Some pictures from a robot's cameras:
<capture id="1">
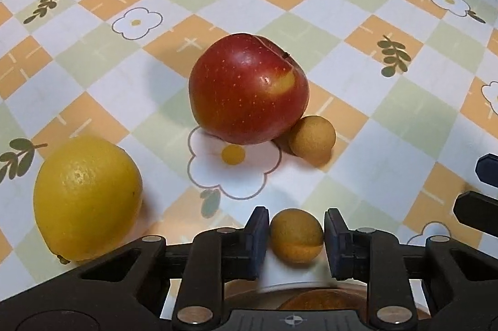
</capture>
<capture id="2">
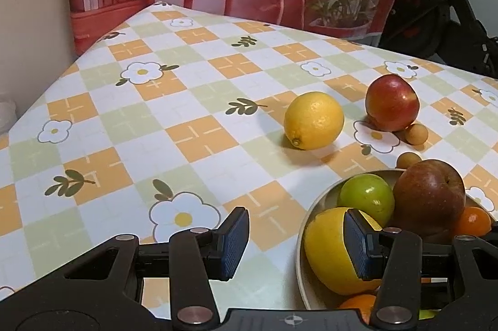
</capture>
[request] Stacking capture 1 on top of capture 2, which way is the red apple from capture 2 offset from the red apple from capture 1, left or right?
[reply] right
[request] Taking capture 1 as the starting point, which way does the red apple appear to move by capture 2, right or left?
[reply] right
